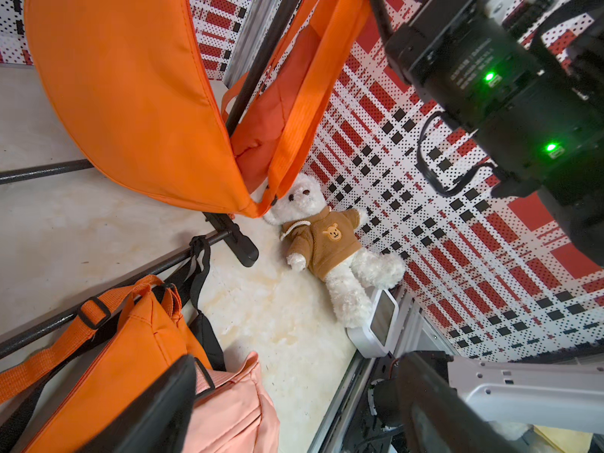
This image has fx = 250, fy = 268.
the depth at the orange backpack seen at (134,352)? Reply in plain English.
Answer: The depth is 0.26 m.
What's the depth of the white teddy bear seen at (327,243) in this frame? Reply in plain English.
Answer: Looks like 0.49 m.
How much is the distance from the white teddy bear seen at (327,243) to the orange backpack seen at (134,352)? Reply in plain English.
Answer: Close to 0.33 m.
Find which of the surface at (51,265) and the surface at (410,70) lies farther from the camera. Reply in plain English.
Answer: The surface at (51,265) is the farther one.
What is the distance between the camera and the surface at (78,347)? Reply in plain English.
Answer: The depth is 0.25 m.
